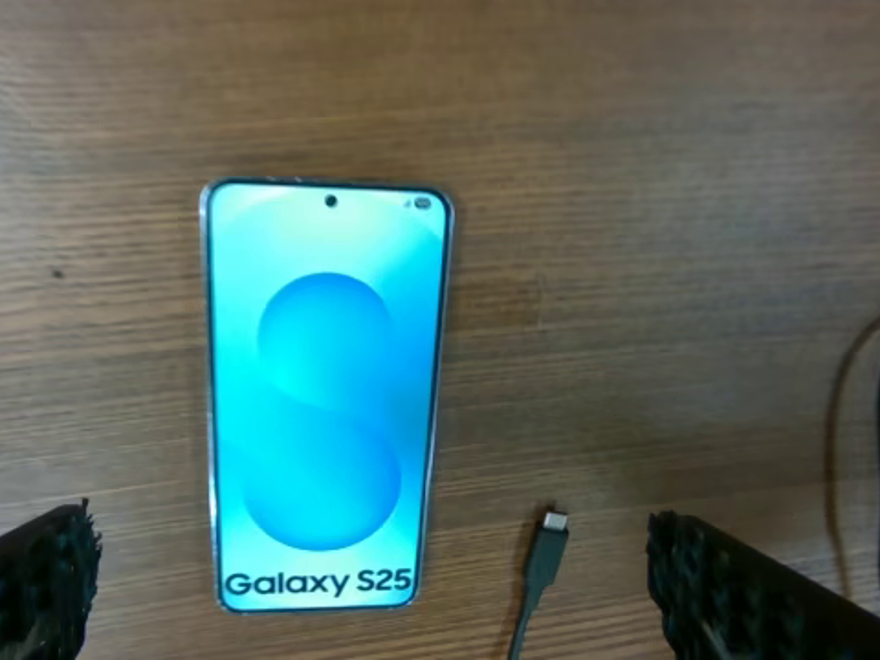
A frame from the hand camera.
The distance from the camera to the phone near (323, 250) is 7 inches.
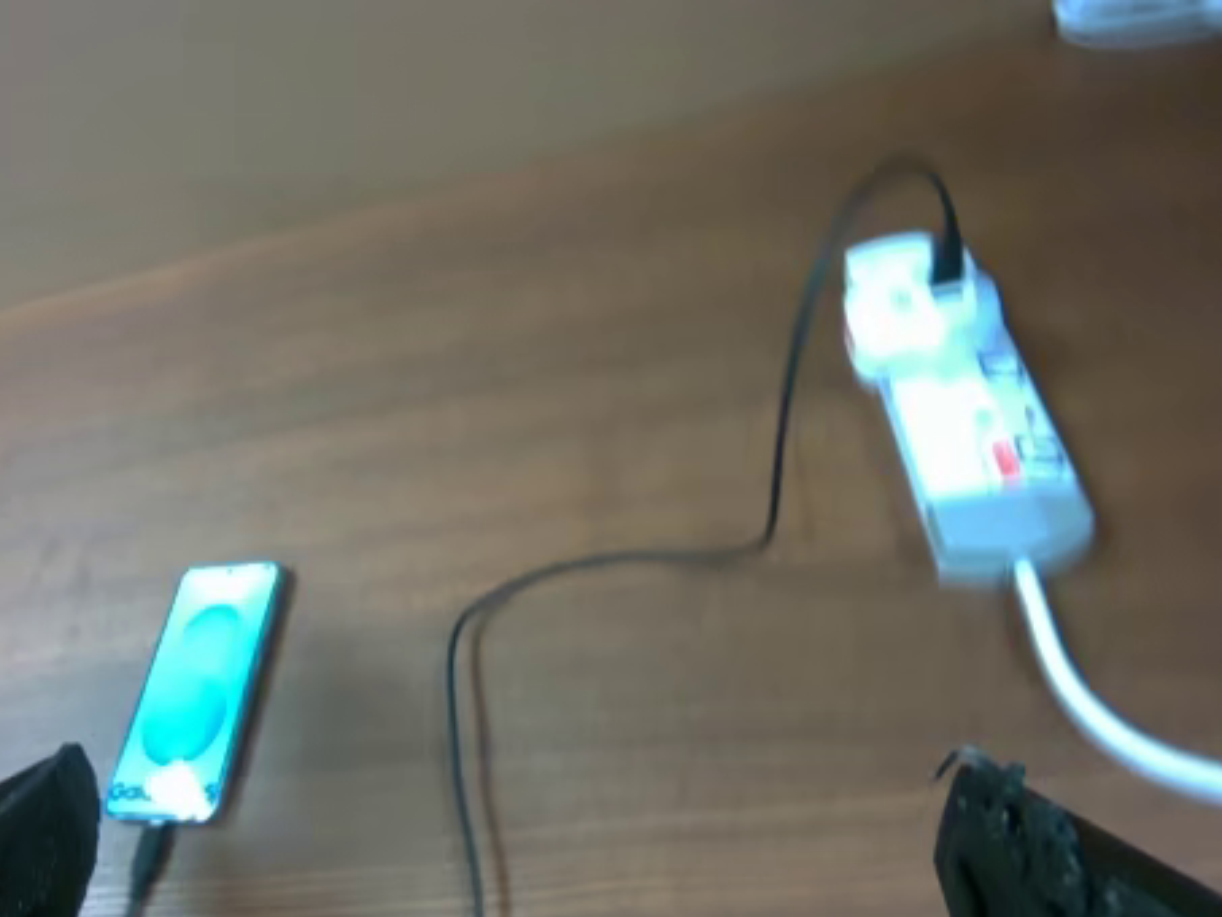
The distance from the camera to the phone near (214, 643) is 19 inches.
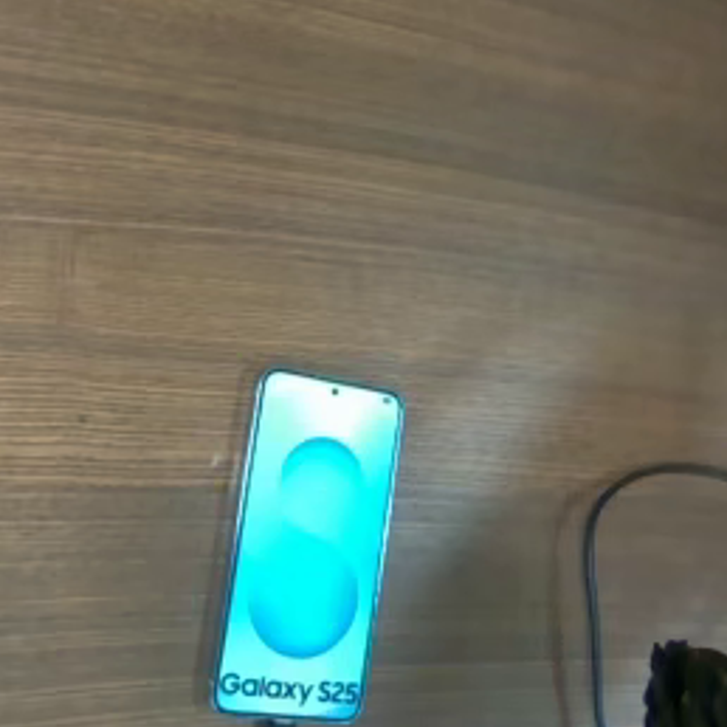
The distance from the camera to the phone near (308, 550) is 16 inches.
